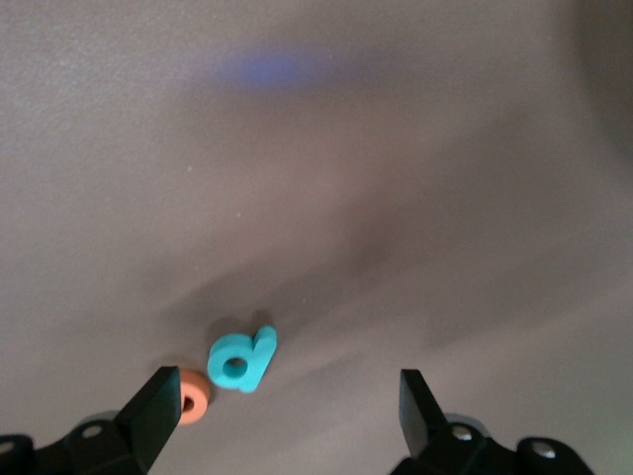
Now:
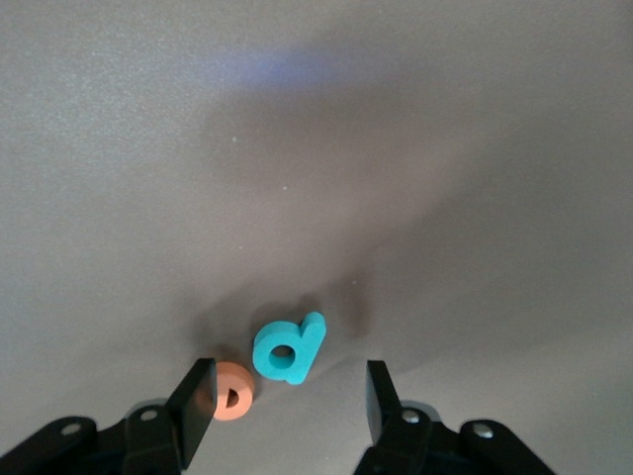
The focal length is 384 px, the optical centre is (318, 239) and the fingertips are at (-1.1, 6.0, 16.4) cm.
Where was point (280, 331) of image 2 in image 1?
[234, 344]
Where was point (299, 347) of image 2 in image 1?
[251, 359]
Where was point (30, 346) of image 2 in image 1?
out of view
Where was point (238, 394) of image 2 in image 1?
[194, 401]
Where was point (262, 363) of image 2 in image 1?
[216, 373]
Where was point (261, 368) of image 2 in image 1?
[215, 378]
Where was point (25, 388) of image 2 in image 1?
out of view
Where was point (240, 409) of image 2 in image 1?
[196, 414]
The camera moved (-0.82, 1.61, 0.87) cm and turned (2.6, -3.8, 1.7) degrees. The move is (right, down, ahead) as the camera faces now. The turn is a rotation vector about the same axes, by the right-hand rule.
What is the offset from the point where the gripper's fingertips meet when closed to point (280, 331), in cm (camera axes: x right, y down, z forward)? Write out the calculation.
Same point in image 1: (234, 344)
Lens distortion: small
Without the rotation = (234, 344) rotated by (-2.6, 3.8, -1.7) degrees = (263, 364)
Shift in y = 364 − 331 = 33 px
Pixels from centre = 364 − 239 = 125 px
Depth = (focal length × move down − pixels from centre × move ahead) ÷ shift = (384 × 1.61 − 125 × 0.87) ÷ 33 = (618.24 − 108.75) ÷ 33 = 509.49 ÷ 33 = 15.4 cm
Right of the camera = (x − centre x) × depth ÷ focal length = (280 − 318) × 15.4 ÷ 384 = -1.5 cm
Down from the camera = (y − centre y) × depth ÷ focal length = (331 − 239) × 15.4 ÷ 384 = 3.7 cm
Offset = (right, down, depth) − fingertips = (-1.5, 3.7, 15.4) − (-1.1, 6.0, 16.4) = (-0.4, -2.3, -1.0) cm
Between the fingers? no
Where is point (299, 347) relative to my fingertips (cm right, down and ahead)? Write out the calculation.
Same point in image 1: (251, 359)
Lens distortion: small
Without the rotation = (251, 359) rotated by (-2.6, 3.8, -1.7) degrees = (280, 379)
Shift in y = 379 − 347 = 32 px
Pixels from centre = 379 − 239 = 140 px
Depth = (focal length × move down − pixels from centre × move ahead) ÷ shift = (384 × 1.61 − 140 × 0.87) ÷ 32 = (618.24 − 121.8) ÷ 32 = 496.44 ÷ 32 = 15.5 cm
Right of the camera = (x − centre x) × depth ÷ focal length = (299 − 318) × 15.5 ÷ 384 = -0.8 cm
Down from the camera = (y − centre y) × depth ÷ focal length = (347 − 239) × 15.5 ÷ 384 = 4.4 cm
Offset = (right, down, depth) − fingertips = (-0.8, 4.4, 15.5) − (-1.1, 6.0, 16.4) = (0.3, -1.6, -0.9) cm
Between the fingers? maybe
